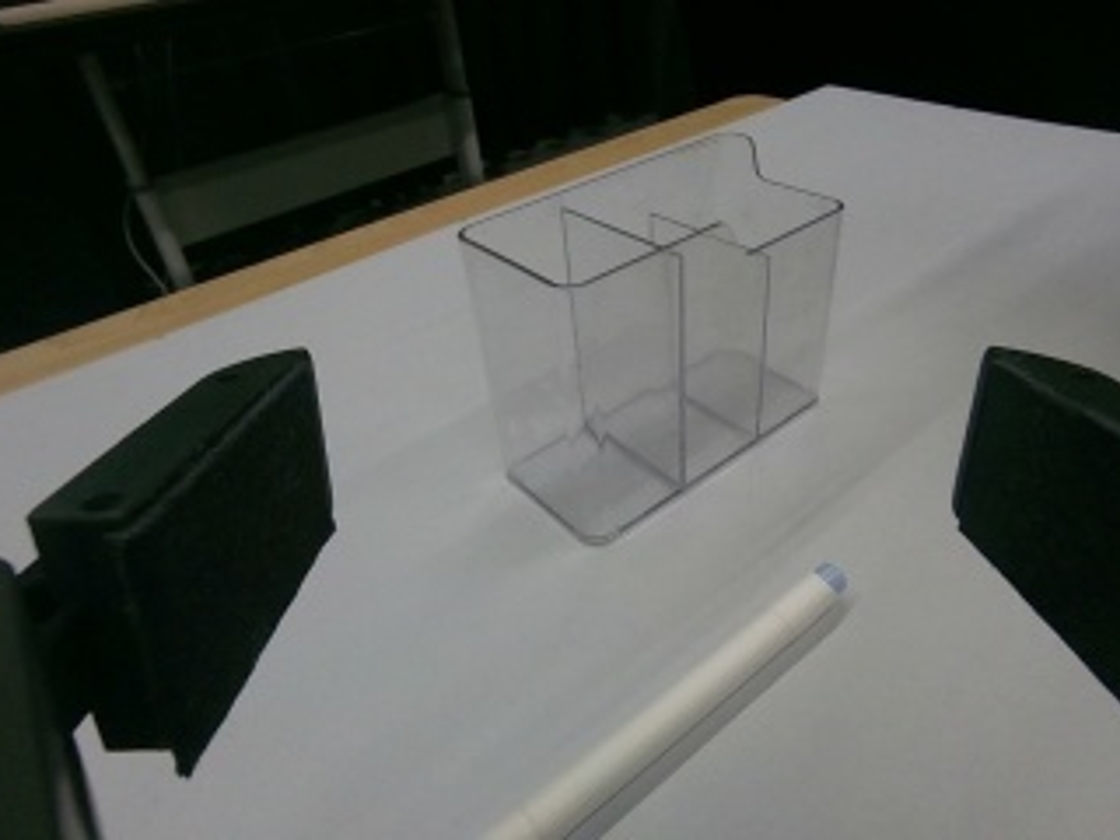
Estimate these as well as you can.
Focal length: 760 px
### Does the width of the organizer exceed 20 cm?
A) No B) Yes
A

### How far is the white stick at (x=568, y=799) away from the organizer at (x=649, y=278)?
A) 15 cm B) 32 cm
A

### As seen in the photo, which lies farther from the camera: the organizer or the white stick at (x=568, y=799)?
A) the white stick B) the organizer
B

